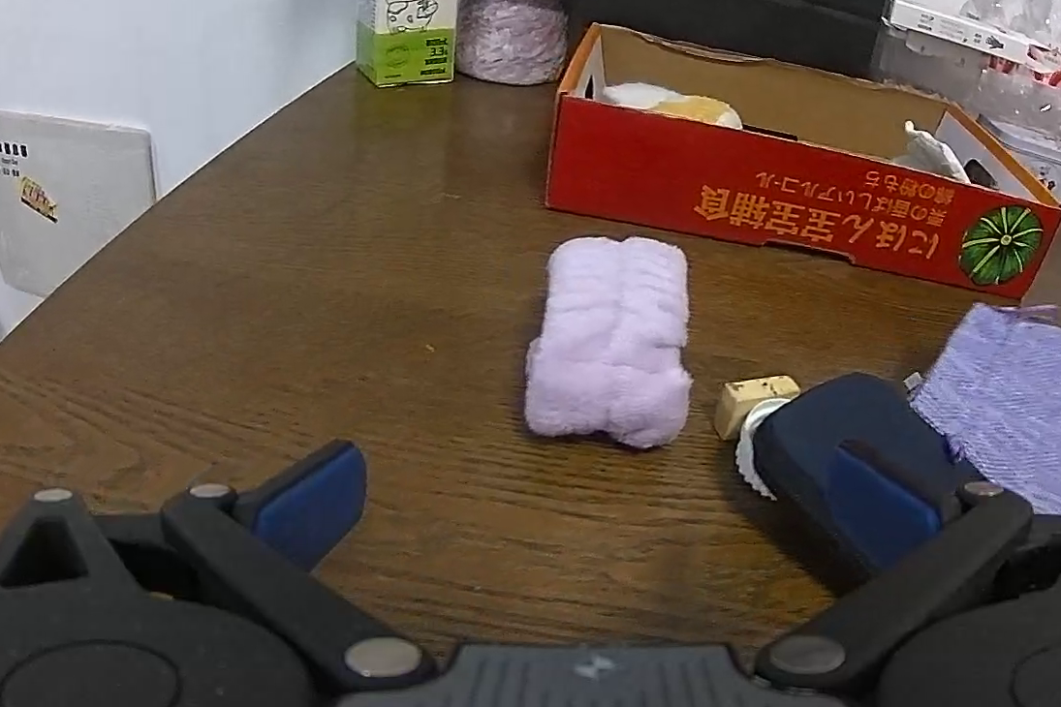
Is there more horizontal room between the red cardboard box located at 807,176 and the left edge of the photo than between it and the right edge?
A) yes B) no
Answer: A
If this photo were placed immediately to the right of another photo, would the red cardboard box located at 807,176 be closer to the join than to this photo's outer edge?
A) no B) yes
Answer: A
